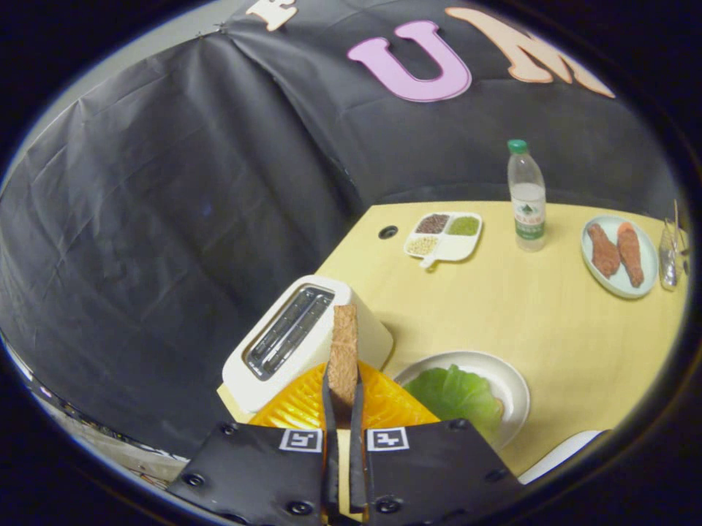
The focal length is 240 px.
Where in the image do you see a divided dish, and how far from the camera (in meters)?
(445, 235), 0.480 meters

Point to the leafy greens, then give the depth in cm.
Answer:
[456, 394], 23.3 cm

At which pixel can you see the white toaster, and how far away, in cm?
(281, 365), 21.9 cm

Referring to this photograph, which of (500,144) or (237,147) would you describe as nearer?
(500,144)

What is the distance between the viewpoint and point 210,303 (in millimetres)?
670

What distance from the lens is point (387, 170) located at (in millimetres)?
731

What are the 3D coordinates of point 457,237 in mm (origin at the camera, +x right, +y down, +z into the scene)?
(219, -63, 459)

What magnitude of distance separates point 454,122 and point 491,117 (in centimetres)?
10.7

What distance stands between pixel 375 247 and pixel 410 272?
0.155 meters

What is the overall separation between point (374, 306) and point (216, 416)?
867mm

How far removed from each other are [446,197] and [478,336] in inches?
21.59

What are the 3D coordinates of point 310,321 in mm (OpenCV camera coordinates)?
(-45, 74, 258)

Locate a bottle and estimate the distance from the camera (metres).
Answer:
[527,197], 0.284 metres

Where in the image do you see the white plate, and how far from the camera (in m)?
[515, 387], 0.205 m

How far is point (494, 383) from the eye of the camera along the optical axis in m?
0.227

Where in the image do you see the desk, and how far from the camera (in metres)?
(529,307), 0.287 metres

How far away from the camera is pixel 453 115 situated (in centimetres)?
45.9

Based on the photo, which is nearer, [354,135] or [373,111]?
[373,111]

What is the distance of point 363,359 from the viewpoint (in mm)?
292

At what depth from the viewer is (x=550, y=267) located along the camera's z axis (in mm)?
310

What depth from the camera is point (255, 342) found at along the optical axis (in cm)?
26.9

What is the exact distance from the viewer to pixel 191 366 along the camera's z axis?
617 millimetres

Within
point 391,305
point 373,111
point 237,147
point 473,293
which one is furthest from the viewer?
point 237,147
